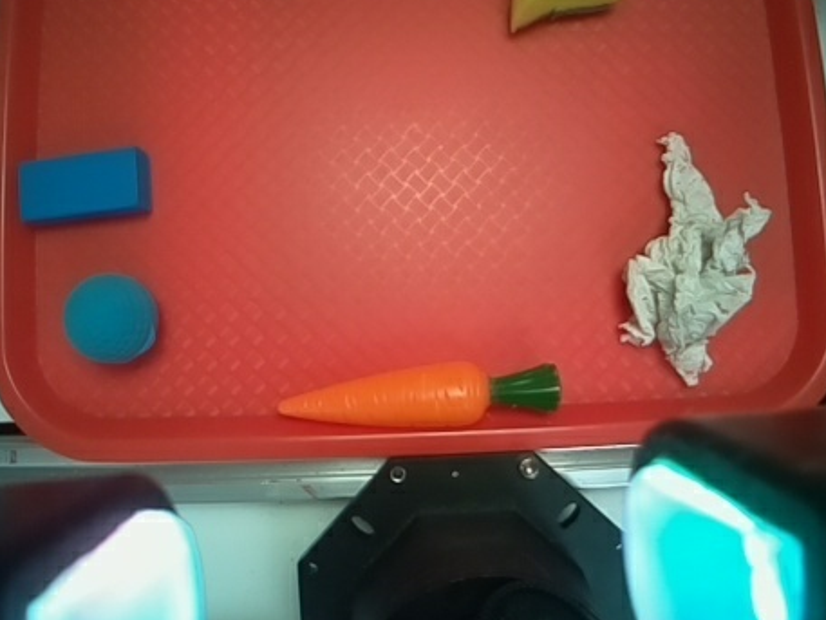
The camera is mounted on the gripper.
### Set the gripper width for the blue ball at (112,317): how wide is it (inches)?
1.6 inches

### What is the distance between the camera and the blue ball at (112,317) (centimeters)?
26.3 centimeters

